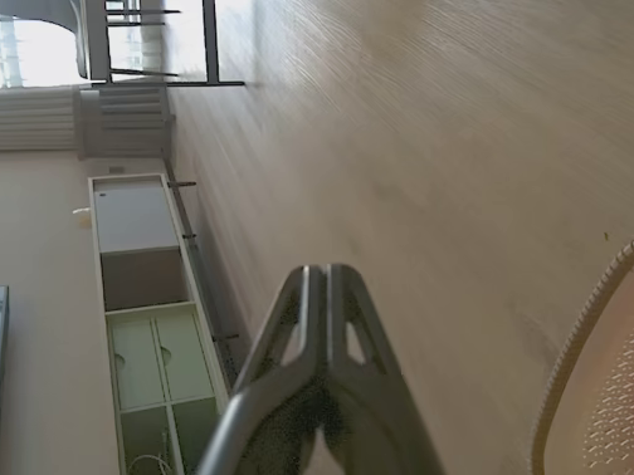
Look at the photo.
Of the two, the point at (273, 28) and the point at (437, 385), the farther is the point at (273, 28).
Looking through the camera, the point at (63, 109) is about 143 inches away.
The distance from the point at (454, 28) to the point at (63, 109) is 131 inches.
Comparing how far the point at (454, 28) and the point at (386, 15) are from the camera, the nearer is the point at (454, 28).
